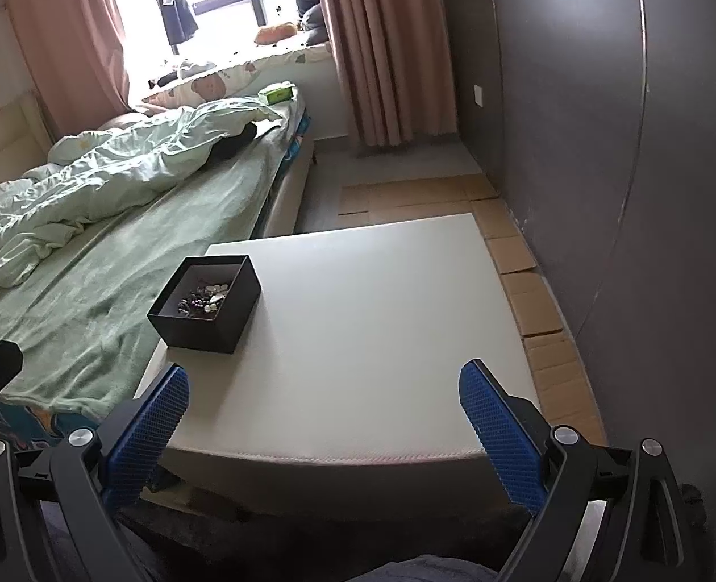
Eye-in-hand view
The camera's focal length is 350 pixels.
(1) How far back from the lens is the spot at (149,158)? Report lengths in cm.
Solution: That's 81.6cm.
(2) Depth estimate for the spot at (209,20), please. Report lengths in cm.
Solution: That's 198.1cm.
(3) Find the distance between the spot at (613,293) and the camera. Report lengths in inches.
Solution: Roughly 23.8in from the viewpoint.
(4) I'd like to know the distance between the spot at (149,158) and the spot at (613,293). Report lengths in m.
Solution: Around 1.227m, point to point.
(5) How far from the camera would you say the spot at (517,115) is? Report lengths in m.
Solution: It's about 0.959m away.
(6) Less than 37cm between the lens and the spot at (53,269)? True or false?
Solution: False.
